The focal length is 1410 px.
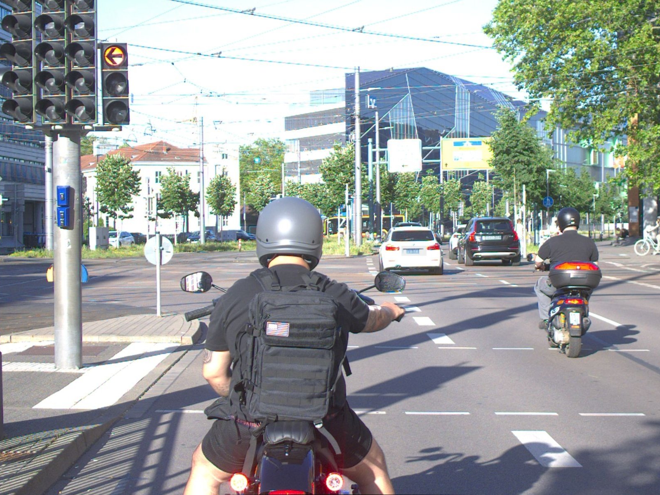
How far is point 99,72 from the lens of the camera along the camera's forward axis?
13.9 metres

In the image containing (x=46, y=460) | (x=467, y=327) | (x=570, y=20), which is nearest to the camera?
(x=46, y=460)

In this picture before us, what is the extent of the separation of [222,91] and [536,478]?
3979 cm

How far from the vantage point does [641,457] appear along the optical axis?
9.31 m

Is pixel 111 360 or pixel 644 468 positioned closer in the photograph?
pixel 644 468

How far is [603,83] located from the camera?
222 ft

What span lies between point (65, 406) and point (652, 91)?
6151 cm

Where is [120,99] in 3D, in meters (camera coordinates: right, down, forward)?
(-2.05, -1.44, 13.82)

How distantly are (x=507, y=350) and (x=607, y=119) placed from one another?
177 ft

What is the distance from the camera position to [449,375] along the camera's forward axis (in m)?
14.1

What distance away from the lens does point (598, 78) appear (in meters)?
69.1

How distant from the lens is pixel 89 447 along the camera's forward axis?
906cm

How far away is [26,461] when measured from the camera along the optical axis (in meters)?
8.30

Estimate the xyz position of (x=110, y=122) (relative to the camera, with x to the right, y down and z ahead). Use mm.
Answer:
(-2126, -1202, 13719)

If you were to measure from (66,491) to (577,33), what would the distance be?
186 feet

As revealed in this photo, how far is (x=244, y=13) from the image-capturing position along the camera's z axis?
27.4 metres

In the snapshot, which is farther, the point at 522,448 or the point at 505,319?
the point at 505,319

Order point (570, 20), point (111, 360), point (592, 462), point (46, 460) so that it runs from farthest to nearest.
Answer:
1. point (570, 20)
2. point (111, 360)
3. point (592, 462)
4. point (46, 460)

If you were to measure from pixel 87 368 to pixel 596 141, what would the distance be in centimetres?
5825

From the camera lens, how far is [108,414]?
11.0 meters

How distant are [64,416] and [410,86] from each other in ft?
110

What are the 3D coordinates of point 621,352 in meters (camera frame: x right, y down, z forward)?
(3.51, 1.26, 16.99)

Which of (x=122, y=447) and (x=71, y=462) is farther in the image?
(x=122, y=447)
